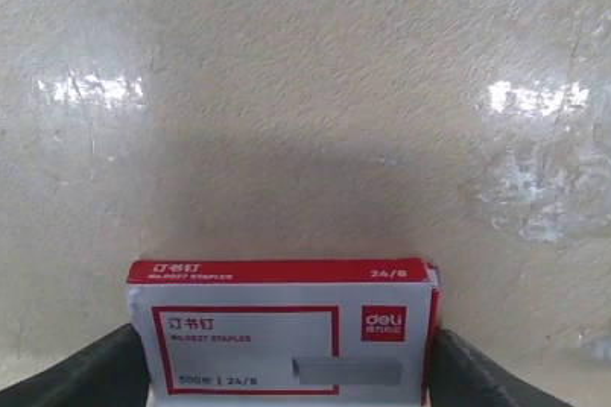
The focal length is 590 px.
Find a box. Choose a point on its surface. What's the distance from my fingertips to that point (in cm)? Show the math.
Where the fingertips would meet: pixel (288, 341), depth ~ 14.8 cm
Box: pixel (316, 333), depth ~ 13.7 cm
Ahead = object depth - fingertip depth = 13.7 - 14.8 = -1.1 cm
Right of the fingertips ~ 0.7 cm
Down from the fingertips ~ -0.4 cm
Distance = sqrt(ahead**2 + right**2 + down**2) = sqrt((-1.1)**2 + 0.7**2 + (-0.4)**2) = 1.4 cm
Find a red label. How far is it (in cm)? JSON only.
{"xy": [383, 322], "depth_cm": 13.6}
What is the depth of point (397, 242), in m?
0.14
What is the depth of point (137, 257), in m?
0.14
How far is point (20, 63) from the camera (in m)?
0.12
